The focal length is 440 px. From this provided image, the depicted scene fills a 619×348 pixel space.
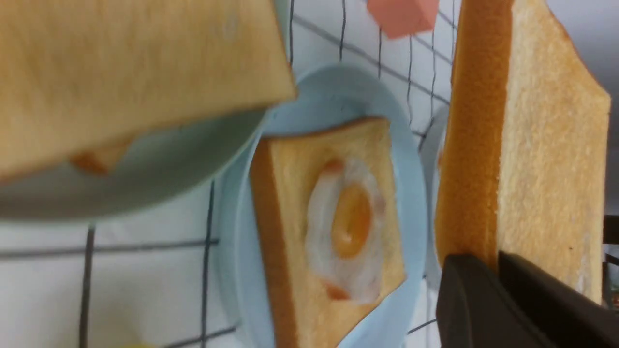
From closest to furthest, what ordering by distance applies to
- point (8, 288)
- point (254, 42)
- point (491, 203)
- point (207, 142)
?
point (491, 203)
point (8, 288)
point (254, 42)
point (207, 142)

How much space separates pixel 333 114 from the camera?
0.254 metres

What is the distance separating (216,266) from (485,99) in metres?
0.129

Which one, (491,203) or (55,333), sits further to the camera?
(55,333)

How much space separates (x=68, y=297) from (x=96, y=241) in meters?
0.019

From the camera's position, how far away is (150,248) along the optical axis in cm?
16.3

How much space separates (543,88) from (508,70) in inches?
1.23

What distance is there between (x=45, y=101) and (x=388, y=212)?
20.9 centimetres

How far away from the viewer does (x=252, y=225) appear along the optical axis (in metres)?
0.197

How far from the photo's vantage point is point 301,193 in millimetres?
200

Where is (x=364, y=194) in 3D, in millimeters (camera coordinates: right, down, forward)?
(30, 8, 247)

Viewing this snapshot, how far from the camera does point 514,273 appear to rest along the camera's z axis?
0.328 ft

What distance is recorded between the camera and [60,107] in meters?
0.108

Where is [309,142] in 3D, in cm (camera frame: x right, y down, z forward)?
(-0.1, -1.8, 20.6)

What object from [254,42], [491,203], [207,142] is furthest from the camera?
[207,142]

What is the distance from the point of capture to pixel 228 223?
0.613 feet

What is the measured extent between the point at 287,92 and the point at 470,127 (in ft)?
0.264

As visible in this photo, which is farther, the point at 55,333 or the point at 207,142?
the point at 207,142

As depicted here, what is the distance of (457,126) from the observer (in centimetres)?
11.1

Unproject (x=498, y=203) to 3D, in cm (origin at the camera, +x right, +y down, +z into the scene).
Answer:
(4.5, 0.6, 10.5)

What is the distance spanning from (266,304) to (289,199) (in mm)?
51

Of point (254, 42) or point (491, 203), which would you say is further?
point (254, 42)

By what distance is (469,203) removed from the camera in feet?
0.352
